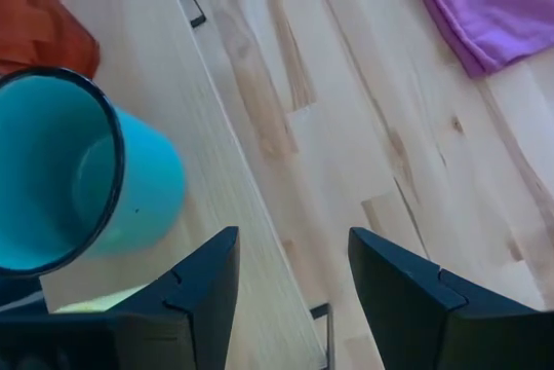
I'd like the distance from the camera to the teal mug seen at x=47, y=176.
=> 23.1 centimeters.
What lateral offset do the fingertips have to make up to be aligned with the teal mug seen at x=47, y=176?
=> Left: 16.7 centimeters.
